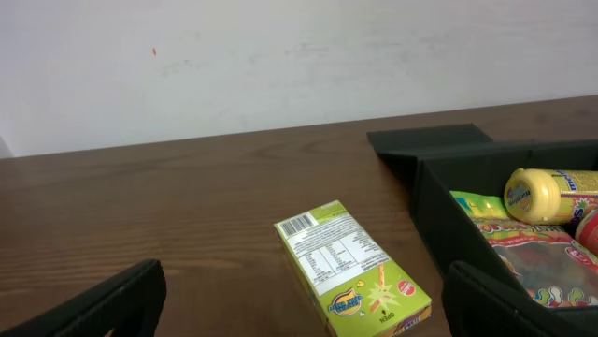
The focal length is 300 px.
[request] From fingertips to the box @ 370,300, what's the distance?
[reply] 17 cm.
[request] Left or right: which way must the jaws travel to line up with the bottle @ 551,196?
[reply] Right.
[request] Ignoring left-right and up-down, how far ahead of the fingers along the gripper's axis is the bottle @ 551,196?
[reply] 18 cm.
